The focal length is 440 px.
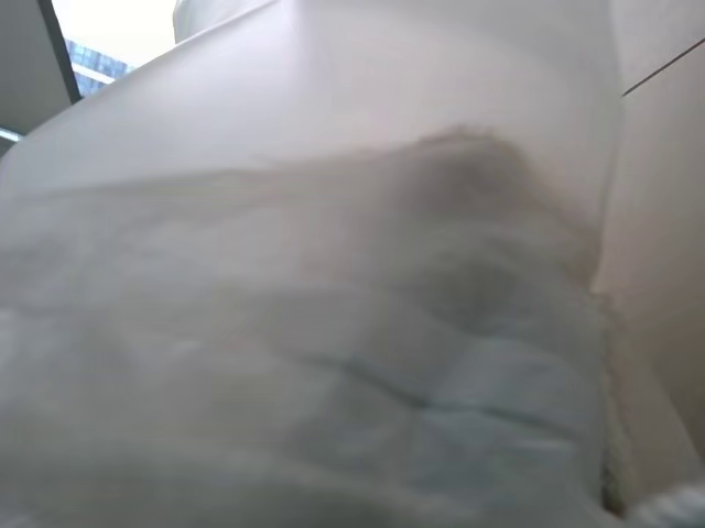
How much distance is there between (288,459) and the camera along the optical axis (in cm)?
11.5

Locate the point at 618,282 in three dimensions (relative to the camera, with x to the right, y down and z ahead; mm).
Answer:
(87, 5, 140)

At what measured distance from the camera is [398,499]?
0.384ft

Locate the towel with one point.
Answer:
(364, 362)

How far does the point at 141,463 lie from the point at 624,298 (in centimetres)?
14.7

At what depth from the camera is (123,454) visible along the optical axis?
0.358ft

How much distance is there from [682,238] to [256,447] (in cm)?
13.4

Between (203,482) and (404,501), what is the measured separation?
2.09 inches

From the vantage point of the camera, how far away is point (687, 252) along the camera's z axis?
0.406 feet

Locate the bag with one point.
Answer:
[420,77]

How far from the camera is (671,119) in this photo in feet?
0.453

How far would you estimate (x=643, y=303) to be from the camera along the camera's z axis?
0.130 meters

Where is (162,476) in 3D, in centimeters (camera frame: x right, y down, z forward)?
(-4.5, 5.0, 10.3)

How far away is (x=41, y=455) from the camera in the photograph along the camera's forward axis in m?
0.108

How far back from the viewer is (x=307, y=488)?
0.350ft
